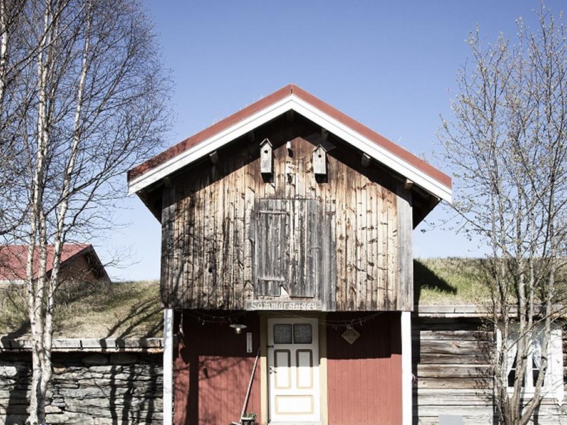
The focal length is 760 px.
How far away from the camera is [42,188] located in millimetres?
14824

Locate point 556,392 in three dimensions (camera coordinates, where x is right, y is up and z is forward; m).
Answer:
(5.91, -3.90, 16.48)

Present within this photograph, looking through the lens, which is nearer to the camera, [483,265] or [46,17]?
[46,17]

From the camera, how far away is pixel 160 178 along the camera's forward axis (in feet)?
48.9

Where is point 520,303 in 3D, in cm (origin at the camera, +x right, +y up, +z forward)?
(492, -190, 1577)

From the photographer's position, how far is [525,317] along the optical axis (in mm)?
16122

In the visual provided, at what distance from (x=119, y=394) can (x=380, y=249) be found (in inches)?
244

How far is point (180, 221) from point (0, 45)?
5029 mm

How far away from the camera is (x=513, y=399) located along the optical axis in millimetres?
15495

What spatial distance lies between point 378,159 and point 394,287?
8.52 feet

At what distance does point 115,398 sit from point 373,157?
729 centimetres

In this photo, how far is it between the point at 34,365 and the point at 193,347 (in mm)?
3343

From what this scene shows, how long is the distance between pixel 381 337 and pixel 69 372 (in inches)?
264

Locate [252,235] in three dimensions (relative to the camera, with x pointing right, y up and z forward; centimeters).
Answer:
(-63, -45, 1536)

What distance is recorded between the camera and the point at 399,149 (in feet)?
49.4

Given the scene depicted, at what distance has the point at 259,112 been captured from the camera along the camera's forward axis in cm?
1494

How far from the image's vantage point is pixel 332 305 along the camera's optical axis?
15251 millimetres

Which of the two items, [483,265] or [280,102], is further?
[483,265]

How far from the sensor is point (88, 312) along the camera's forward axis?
1768 centimetres

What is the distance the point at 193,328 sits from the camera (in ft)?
54.4

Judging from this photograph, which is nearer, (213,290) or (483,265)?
(213,290)
